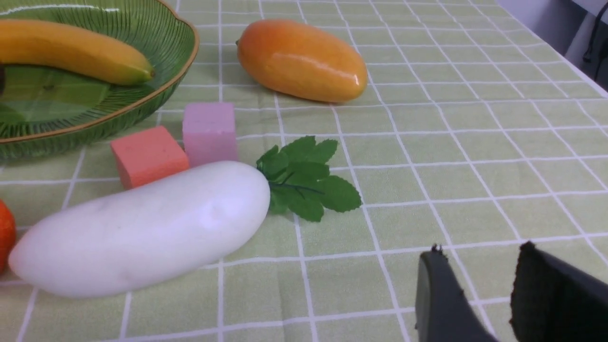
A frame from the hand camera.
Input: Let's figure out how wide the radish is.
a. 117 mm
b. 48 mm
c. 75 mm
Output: b
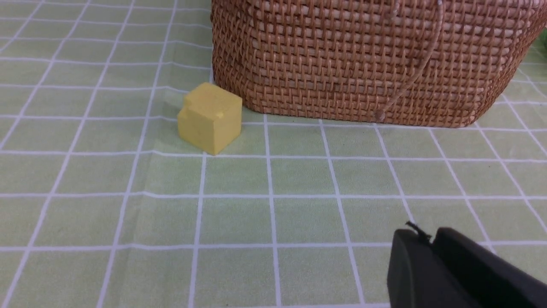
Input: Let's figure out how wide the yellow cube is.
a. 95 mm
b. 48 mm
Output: b
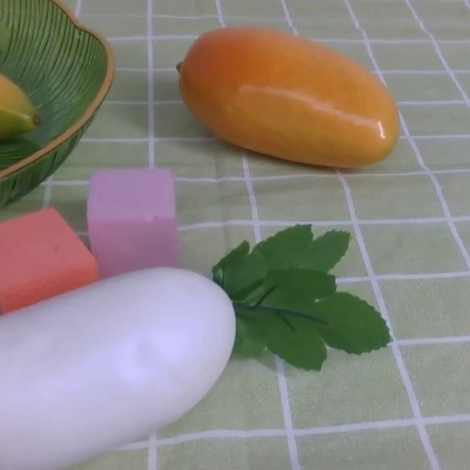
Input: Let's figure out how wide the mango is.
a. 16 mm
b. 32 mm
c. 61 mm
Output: c
